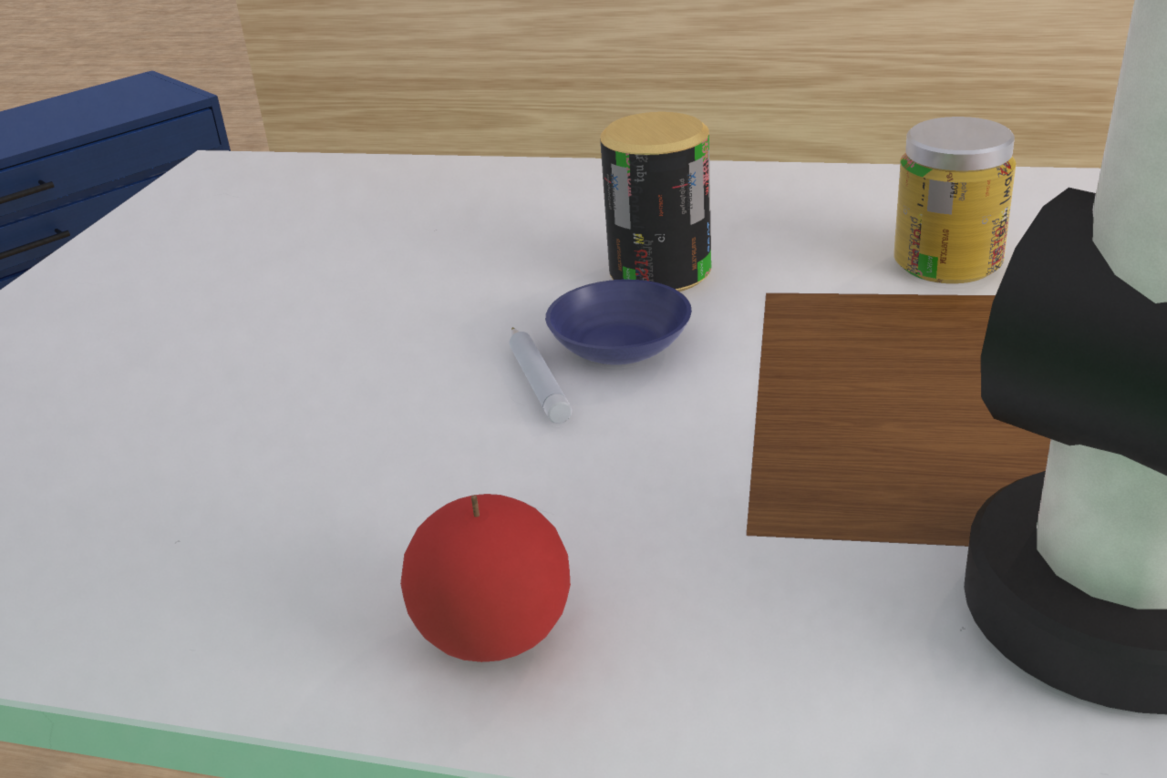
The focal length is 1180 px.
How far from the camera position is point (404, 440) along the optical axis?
696 mm

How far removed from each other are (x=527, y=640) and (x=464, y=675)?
0.130 ft

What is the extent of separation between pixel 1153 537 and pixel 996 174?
14.43 inches

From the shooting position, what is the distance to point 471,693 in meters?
0.520

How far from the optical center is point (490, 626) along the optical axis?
0.498m

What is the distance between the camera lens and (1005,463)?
0.634m

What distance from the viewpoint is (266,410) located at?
0.736 m

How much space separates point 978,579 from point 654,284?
1.098 feet

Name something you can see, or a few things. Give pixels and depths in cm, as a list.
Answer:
- bowl (618, 320): 79.1 cm
- marker (540, 377): 71.7 cm

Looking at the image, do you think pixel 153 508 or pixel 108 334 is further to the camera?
pixel 108 334

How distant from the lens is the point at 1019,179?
0.957 meters

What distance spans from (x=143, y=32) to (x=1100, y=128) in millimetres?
4342

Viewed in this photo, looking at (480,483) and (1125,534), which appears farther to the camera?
(480,483)

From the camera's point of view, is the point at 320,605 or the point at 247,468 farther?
the point at 247,468

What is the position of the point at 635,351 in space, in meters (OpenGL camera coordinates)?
(0.032, 0.023, -0.722)

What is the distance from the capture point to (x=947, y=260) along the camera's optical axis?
0.797m

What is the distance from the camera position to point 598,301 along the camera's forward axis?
794 mm

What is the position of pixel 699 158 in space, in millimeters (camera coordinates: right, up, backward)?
(78, 154, -787)
